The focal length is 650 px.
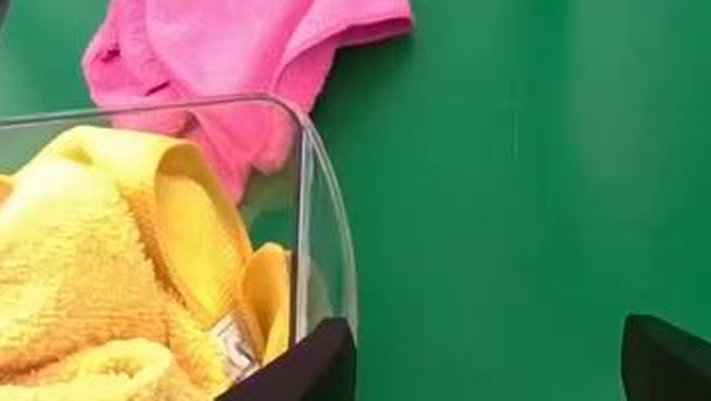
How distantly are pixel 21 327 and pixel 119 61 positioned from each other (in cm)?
23.2

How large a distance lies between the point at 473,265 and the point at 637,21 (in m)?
0.162

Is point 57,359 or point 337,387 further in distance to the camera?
point 57,359

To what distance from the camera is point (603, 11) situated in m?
0.344

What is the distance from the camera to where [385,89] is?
34.6 centimetres

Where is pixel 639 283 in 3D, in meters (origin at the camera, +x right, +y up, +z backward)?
(0.124, -0.036, -0.273)

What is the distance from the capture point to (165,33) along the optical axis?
34.0 cm

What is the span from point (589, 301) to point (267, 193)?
15.8 centimetres

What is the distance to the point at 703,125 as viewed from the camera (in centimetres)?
30.1

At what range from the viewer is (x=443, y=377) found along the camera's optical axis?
27.1 centimetres

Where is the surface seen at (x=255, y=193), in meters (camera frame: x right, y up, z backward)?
(-0.047, 0.003, -0.322)

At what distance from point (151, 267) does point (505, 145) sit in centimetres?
18.9

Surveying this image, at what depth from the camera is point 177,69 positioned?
332 mm

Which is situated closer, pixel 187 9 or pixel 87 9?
pixel 187 9

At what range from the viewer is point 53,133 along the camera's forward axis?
237mm

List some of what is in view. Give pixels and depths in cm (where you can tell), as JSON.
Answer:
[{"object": "yellow towel", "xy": [7, 339], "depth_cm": 16.0}, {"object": "clear tub", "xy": [319, 231]}]

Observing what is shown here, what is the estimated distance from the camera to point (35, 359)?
0.165m

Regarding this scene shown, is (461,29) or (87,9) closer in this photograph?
(461,29)
